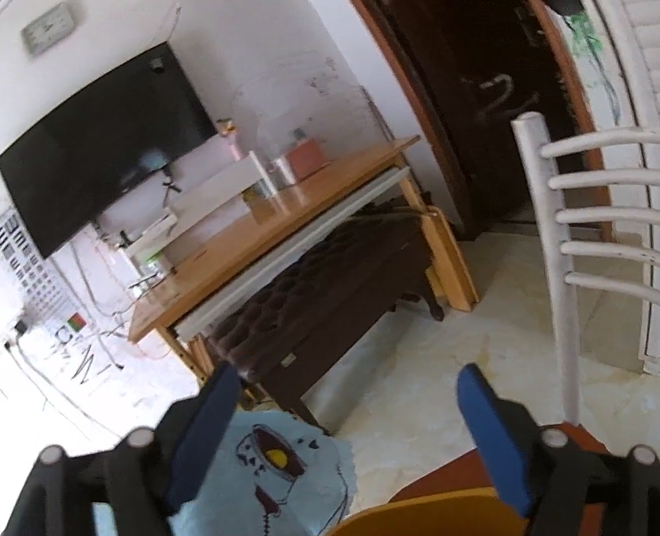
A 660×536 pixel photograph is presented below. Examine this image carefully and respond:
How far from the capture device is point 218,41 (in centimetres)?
138.0

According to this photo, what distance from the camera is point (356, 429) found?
1.116 m

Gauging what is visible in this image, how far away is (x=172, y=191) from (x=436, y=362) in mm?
1317

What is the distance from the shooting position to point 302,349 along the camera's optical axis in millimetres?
1012

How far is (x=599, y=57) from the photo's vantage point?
72.2 cm

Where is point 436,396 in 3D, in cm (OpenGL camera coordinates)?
(35.8, -43.6, -107.2)

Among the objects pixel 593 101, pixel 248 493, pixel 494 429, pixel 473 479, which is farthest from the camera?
pixel 593 101

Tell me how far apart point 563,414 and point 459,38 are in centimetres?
179.4

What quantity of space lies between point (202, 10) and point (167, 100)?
580 millimetres

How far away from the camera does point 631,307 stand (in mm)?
849

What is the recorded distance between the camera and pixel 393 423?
1068 mm

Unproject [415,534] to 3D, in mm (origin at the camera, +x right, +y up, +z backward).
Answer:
(77, -249, -244)

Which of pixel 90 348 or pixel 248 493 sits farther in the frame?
pixel 90 348

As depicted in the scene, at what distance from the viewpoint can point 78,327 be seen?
1239 millimetres

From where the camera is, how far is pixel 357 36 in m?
1.540

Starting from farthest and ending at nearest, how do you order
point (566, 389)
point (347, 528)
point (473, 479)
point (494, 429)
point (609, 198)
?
point (609, 198) → point (473, 479) → point (566, 389) → point (347, 528) → point (494, 429)

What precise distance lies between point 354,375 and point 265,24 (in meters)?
1.802

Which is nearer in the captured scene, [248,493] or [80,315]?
[248,493]

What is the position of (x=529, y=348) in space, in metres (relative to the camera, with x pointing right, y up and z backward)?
(0.682, -0.272, -1.014)

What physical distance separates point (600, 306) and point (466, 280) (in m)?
0.561

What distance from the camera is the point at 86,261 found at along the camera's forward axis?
4.065ft

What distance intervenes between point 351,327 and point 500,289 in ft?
2.332

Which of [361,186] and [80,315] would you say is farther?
[80,315]
